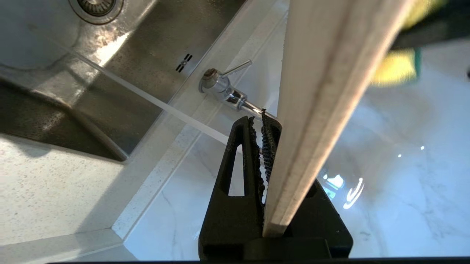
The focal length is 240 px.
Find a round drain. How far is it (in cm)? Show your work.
Position in the image: (98, 11)
Opposite edges: (75, 12), (119, 12)
Size in the image = 119 − 75 = 44 px
True size ≈ 9.2 cm
Depth = focal length × true size / size in the image = 240 × 9.2 / 44 = 50.2 cm
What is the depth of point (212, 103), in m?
0.61
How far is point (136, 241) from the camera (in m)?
0.55
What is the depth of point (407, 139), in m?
0.56
